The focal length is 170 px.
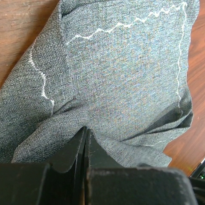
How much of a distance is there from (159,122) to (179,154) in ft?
0.519

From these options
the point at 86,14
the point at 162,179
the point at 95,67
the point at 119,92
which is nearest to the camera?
the point at 162,179

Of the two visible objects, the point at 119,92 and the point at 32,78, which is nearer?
the point at 32,78

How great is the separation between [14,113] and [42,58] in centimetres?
4.2

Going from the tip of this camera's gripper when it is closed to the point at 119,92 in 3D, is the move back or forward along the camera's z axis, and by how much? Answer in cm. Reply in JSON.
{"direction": "forward", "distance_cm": 2.5}

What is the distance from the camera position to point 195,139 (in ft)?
1.293

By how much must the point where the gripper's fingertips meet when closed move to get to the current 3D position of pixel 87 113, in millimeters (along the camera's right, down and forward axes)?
(0, -16, 6)

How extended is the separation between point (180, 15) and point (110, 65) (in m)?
0.117

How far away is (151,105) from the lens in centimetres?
21.8

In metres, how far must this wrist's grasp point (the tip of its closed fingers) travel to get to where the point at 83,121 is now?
0.010

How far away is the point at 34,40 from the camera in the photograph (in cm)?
10.7

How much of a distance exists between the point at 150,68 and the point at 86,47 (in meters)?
0.092

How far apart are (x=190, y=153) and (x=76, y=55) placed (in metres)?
0.392

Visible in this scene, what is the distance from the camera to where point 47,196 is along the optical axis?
0.037 metres

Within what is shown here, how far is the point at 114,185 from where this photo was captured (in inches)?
1.21

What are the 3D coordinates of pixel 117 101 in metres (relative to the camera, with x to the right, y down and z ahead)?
(0.016, -0.001, 0.175)

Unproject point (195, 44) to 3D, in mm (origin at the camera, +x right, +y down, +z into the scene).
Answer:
(137, -85, 249)

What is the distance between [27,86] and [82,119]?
5.9cm

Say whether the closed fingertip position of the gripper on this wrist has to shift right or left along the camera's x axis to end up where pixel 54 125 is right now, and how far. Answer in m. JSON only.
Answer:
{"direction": "left", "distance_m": 0.024}

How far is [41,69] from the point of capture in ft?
0.365

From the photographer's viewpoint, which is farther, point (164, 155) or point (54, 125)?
point (164, 155)

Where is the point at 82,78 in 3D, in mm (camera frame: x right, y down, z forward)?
(-17, -20, 138)

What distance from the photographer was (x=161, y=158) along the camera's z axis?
0.233 metres

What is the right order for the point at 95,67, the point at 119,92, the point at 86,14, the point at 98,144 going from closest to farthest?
the point at 98,144 < the point at 86,14 < the point at 95,67 < the point at 119,92

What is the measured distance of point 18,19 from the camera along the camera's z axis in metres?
0.098

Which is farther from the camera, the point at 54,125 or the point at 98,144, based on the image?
the point at 54,125

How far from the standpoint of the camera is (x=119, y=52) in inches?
6.09
